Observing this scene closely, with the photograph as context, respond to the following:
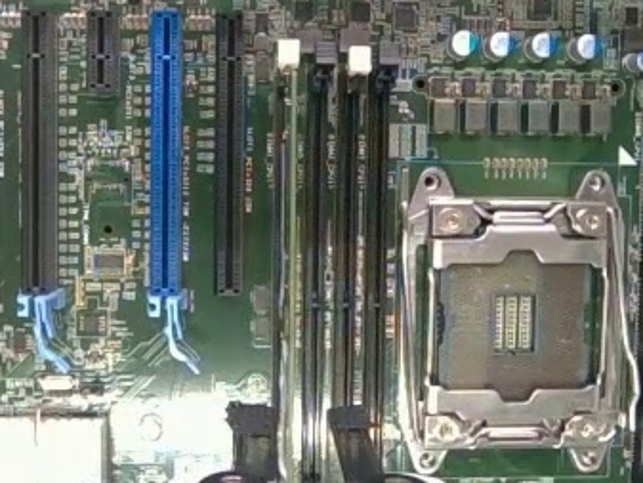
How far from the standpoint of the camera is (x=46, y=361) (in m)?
0.245

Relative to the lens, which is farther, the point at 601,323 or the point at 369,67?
the point at 601,323

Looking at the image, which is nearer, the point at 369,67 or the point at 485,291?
the point at 369,67

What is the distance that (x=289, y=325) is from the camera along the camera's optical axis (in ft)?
0.821

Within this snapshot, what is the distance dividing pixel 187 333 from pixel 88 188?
5.8cm

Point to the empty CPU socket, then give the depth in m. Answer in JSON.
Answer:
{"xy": [514, 321], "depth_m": 0.257}

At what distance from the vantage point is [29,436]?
0.239 metres

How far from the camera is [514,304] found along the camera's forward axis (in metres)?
0.256

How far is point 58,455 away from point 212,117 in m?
0.120

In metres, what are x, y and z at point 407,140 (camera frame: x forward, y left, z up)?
(0.250, -0.028, 0.034)

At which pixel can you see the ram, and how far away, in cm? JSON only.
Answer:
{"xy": [292, 281], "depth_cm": 24.9}

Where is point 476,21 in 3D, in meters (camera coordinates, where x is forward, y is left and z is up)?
(0.248, -0.051, 0.073)

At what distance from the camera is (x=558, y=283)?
0.257m

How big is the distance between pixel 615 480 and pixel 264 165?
0.162 metres

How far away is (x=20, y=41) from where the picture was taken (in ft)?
0.766

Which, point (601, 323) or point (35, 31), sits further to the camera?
point (601, 323)

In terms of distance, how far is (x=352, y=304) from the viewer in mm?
252

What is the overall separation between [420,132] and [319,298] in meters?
0.064

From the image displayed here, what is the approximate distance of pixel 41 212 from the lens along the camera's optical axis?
233 millimetres
